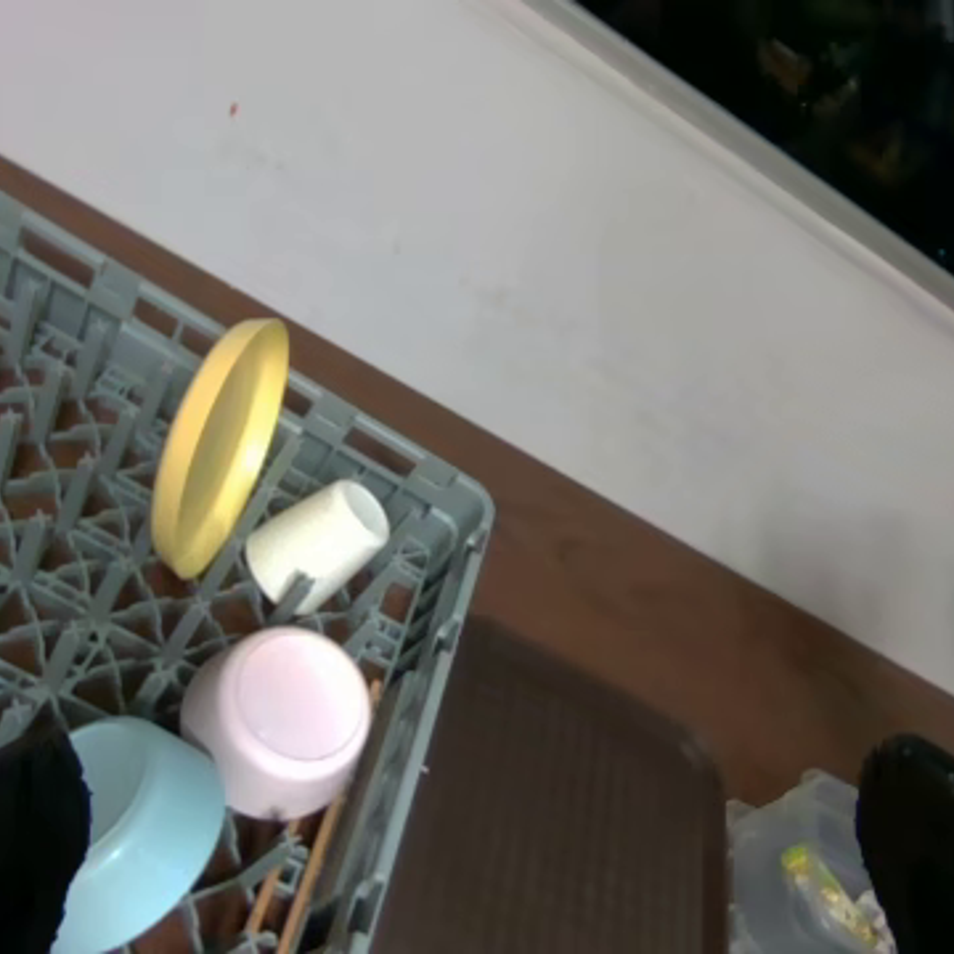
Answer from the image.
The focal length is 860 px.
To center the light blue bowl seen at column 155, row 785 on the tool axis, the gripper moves 0.154 metres to the left and 0.253 metres down.
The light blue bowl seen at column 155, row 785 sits 0.384 metres from the gripper's fingertips.
